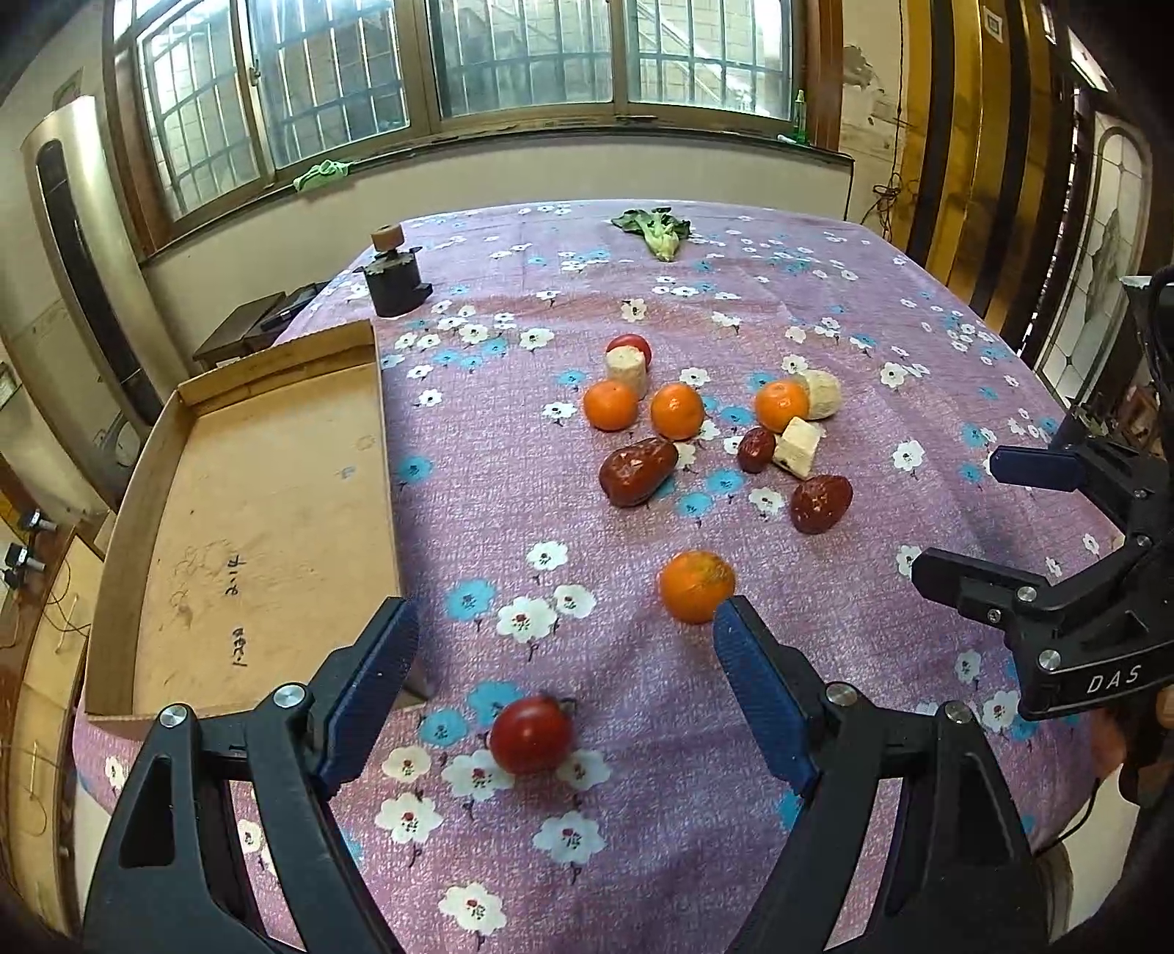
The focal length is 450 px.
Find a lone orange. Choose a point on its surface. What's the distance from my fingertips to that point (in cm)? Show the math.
Where the fingertips would meet: pixel (564, 599), depth ≈ 13.1 cm
Lone orange: pixel (695, 585), depth ≈ 18.0 cm
Forward = object depth - fingertip depth = 18.0 - 13.1 = 4.9 cm
Right of the fingertips ≈ 5.5 cm
Down from the fingertips ≈ 0.9 cm
Total distance = sqrt(forward^2 + right^2 + down^2) = sqrt(4.9^2 + 5.5^2 + 0.9^2) = 7.4 cm
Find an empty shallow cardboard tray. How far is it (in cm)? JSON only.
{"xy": [243, 514], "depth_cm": 24.0}
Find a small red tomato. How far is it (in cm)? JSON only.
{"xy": [530, 734], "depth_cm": 14.1}
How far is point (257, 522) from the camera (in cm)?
23.7
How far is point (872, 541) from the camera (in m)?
0.212
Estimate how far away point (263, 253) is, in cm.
124.0
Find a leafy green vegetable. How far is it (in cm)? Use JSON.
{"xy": [657, 228], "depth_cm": 49.9}
